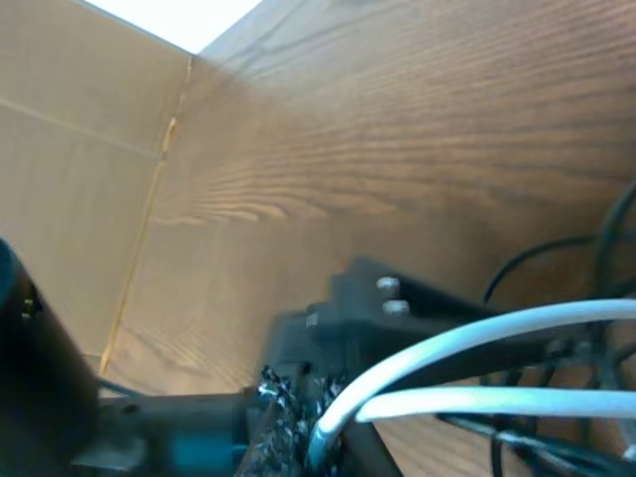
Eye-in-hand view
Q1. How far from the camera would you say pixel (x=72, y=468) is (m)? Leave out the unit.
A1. 0.149

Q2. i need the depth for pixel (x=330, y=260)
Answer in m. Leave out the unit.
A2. 0.432

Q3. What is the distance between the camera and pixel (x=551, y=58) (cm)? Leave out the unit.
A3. 30.6

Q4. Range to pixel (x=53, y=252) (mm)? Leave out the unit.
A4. 851

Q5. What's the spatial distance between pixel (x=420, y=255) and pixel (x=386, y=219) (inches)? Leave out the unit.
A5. 2.0

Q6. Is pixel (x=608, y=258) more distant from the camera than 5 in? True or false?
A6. True

